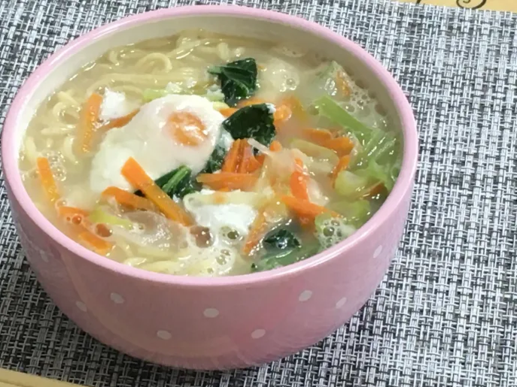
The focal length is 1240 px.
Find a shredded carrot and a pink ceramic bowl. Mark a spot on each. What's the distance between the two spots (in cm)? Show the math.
Shredded carrot: pixel (154, 192), depth ≈ 44.6 cm
Pink ceramic bowl: pixel (210, 300), depth ≈ 41.0 cm
Gap in the image plane ≈ 4.2 cm
Depth gap = 44.6 - 41.0 = 3.6 cm
Distance = √(gap in the image plane² + depth gap²) = √(4.2² + 3.6²) = 5.5 cm
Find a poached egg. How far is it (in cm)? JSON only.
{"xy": [159, 140], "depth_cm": 45.7}
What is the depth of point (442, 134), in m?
0.543
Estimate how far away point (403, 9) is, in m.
0.592
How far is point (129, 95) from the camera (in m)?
0.487
